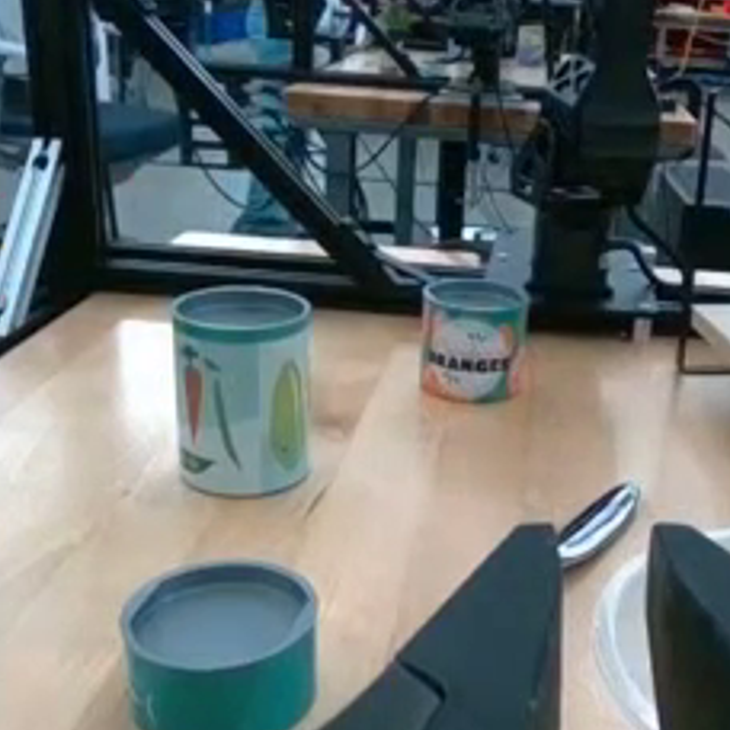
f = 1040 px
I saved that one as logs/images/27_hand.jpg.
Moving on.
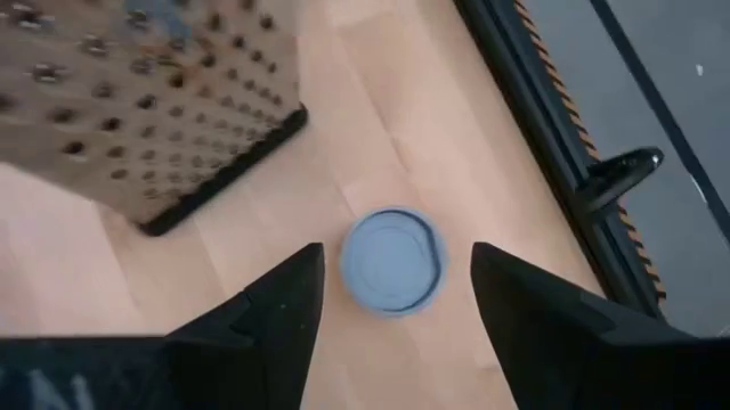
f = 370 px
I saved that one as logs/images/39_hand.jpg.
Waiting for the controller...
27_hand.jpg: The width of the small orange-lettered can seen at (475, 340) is 0.059 m.
